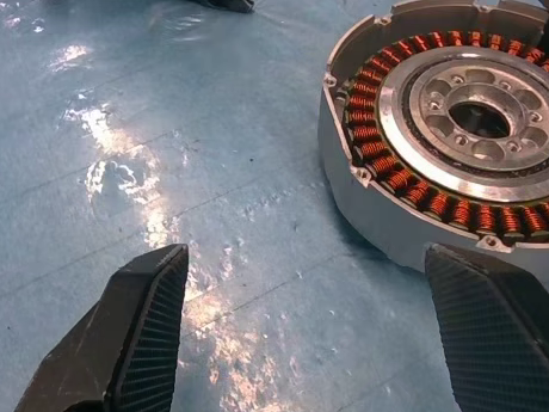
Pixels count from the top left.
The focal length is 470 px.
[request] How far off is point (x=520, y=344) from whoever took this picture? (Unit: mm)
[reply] 70
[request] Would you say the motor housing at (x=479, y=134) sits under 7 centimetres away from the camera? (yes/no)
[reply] No
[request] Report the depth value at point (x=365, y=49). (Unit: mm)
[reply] 161
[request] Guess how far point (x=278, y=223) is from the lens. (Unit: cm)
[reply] 15.4
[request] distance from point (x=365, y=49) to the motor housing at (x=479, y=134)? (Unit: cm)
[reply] 4.6
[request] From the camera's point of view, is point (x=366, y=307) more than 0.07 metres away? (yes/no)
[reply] Yes
